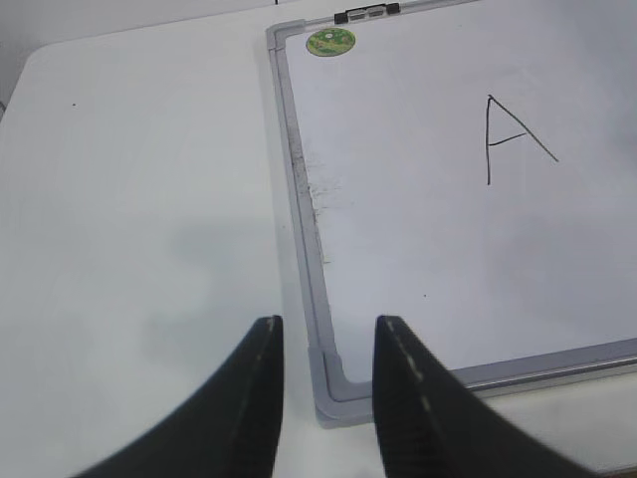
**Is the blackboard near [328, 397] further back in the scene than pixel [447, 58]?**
no

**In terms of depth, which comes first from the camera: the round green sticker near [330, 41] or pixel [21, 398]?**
pixel [21, 398]

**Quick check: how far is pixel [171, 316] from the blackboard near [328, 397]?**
132 millimetres

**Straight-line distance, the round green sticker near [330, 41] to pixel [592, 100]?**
267 millimetres

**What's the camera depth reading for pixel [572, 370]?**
297 millimetres

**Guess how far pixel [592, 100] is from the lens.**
438 millimetres

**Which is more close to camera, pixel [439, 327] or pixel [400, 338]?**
pixel [400, 338]

